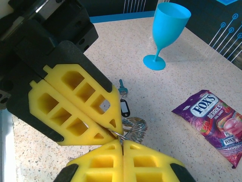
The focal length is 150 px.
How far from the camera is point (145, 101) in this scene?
379mm

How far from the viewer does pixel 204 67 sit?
0.504m

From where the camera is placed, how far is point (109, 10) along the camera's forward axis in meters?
0.664

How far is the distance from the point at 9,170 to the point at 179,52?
572 millimetres

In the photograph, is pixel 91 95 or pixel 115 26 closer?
pixel 91 95

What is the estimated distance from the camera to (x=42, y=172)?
0.253 metres

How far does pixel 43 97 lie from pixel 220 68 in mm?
592

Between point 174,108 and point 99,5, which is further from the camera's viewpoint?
point 99,5

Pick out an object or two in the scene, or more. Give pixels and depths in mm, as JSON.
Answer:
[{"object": "black tag", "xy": [124, 108], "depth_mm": 358}, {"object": "blue goblet", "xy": [166, 34], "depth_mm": 365}, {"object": "blue-headed key", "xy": [122, 89], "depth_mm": 392}]

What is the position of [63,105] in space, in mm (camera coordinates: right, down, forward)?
(-34, 8, 87)

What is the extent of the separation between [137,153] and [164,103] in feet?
1.079

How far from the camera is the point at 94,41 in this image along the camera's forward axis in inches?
5.43

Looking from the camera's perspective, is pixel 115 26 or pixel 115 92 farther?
pixel 115 26

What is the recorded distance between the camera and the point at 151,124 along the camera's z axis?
0.341 metres

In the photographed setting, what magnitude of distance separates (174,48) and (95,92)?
0.537m

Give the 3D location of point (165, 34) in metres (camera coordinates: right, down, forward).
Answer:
(0.108, -0.144, 0.365)

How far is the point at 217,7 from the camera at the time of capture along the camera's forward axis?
0.545 m

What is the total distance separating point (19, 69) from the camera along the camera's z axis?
8.3cm
